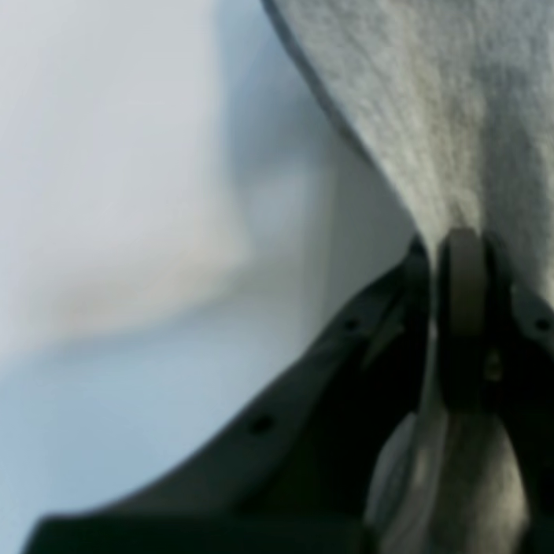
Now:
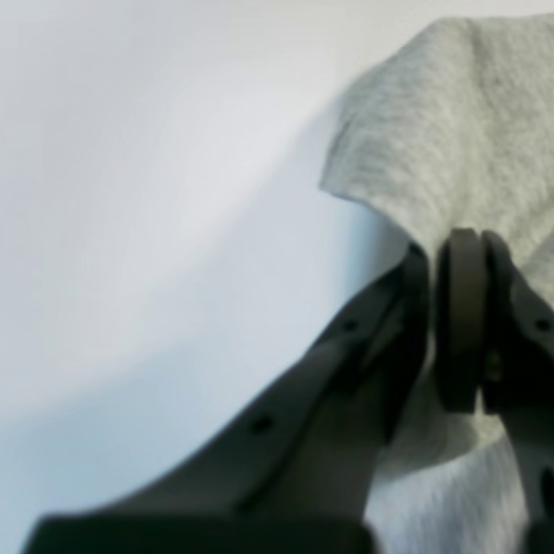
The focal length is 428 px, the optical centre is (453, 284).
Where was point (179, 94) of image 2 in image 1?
out of view
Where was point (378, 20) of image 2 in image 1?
out of view
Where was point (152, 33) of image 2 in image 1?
out of view
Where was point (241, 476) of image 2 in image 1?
on the gripper
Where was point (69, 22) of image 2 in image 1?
out of view
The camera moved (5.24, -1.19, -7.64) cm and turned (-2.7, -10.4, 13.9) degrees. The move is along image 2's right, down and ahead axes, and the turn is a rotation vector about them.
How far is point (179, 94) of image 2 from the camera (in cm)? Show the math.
Same point in image 1: out of view, so can't triangulate
Depth by eye ≈ 21.6 cm
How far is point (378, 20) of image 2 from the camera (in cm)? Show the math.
Same point in image 1: out of view, so can't triangulate
Depth by eye ≈ 19.9 cm
